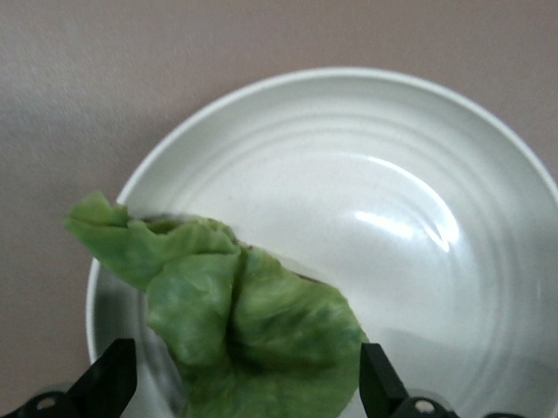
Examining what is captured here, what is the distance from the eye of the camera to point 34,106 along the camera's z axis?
0.16 metres

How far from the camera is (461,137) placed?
15.1 cm

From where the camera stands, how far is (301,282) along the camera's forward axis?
0.514ft

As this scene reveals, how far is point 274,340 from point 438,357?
0.08m

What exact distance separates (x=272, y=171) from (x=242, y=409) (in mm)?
97

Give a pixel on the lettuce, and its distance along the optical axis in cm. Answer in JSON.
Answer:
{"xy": [240, 339], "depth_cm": 15.4}

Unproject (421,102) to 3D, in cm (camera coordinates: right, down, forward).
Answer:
(5.4, -4.0, 14.6)

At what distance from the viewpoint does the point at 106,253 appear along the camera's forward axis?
0.13 metres

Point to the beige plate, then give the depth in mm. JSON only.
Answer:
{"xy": [447, 173], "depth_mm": 160}

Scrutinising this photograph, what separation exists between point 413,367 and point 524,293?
5.7 cm

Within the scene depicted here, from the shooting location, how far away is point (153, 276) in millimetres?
144

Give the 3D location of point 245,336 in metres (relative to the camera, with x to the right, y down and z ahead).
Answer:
(-0.014, 0.052, 0.153)

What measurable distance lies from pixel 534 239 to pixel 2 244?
22.9 cm

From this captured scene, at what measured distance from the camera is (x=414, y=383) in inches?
6.81

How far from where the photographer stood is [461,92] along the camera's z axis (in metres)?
0.17

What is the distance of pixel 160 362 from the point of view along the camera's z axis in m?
0.16
